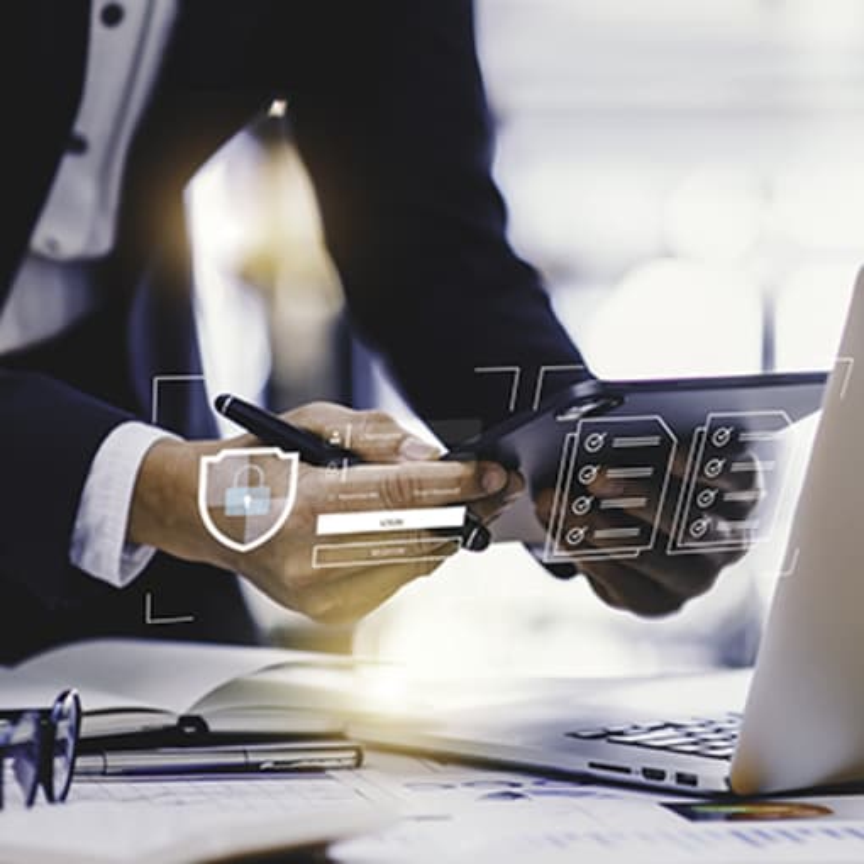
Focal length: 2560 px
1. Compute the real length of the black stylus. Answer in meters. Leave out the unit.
0.15
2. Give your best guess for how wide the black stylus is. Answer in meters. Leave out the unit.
0.01
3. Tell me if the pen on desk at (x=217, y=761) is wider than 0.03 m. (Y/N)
N.
